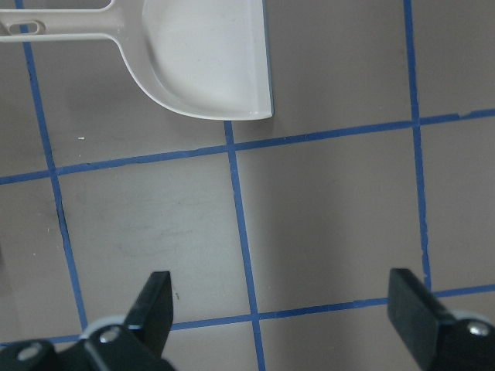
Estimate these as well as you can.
(1) Along the approach axis only, how far from the fingertips to the dustpan handle at pixel [57, 25], in centimetres? Just the number.
Solution: 26.0
(2) The dustpan handle at pixel [57, 25], relative to the gripper: left side or right side?
Solution: left
(3) How far above or below the gripper's pointing line is the dustpan handle at pixel [57, 25] in the wrist camera image, in centimetres? Just the number. Count up as positive.
Solution: 15.9
